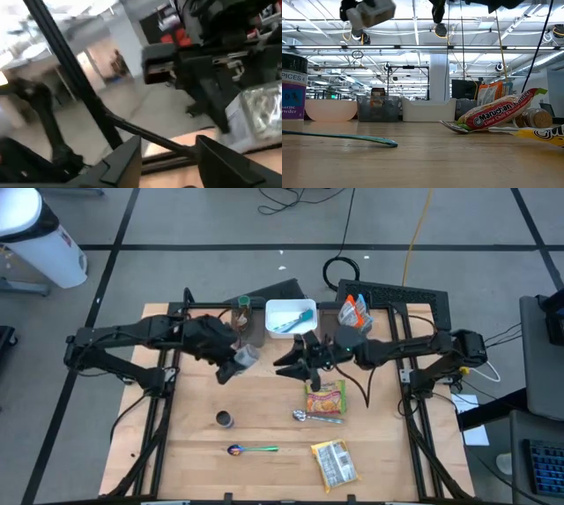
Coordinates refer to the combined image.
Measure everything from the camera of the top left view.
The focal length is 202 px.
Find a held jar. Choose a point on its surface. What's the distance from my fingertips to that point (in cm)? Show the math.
Where the fingertips would meet: at (168, 142), depth ~ 10.9 cm
Held jar: at (272, 110), depth ~ 14.4 cm
Ahead = object depth - fingertip depth = 14.4 - 10.9 = 3.5 cm
Right of the fingertips ~ 7.9 cm
Down from the fingertips ~ -1.7 cm
Total distance = sqrt(ahead**2 + right**2 + down**2) = sqrt(3.5**2 + 7.9**2 + (-1.7)**2) = 8.8 cm
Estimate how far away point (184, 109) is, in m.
3.18
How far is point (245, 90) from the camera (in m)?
0.15
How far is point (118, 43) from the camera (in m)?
4.82
